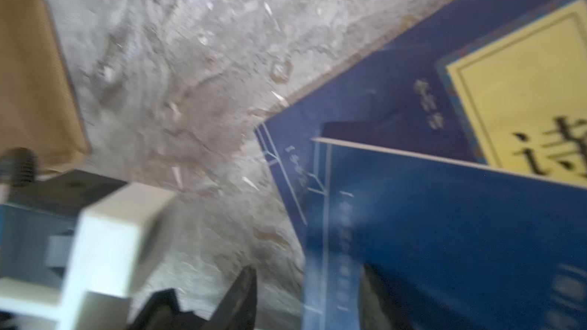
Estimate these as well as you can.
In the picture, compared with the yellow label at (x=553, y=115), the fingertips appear lower.
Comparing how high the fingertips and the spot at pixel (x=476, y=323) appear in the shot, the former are higher.
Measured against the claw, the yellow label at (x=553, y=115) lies right.
